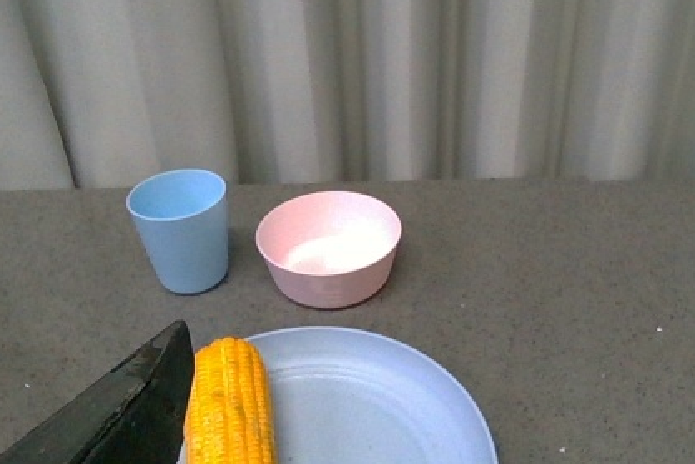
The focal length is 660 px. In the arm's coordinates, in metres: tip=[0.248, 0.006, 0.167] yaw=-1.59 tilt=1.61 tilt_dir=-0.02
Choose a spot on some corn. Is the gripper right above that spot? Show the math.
Corn: at (231, 456)
Going straight down, the gripper lands: below the picture
Offset right in the picture ≈ -0.102 m
Offset up in the picture ≈ 0.166 m
Picture right, in the arm's axes = (cos(yaw), sin(yaw)) = (cos(-1.59), sin(-1.59)) = (-0.019, -1.000)
Picture up, in the arm's axes = (-sin(yaw), cos(yaw)) = (1.000, -0.019)
Move = offset right × picture right + offset up × picture up = -0.102 × (-0.019, -1.000) + 0.166 × (1.000, -0.019) = (0.168, 0.099) m
Goal = tip + move = (0.248, 0.006) + (0.168, 0.099) = (0.416, 0.105) m
Distance to move = √(0.168² + 0.099²) = 0.195 m
Lined up (within 0.02 m)? 0.195 ≥ 0.02, so no
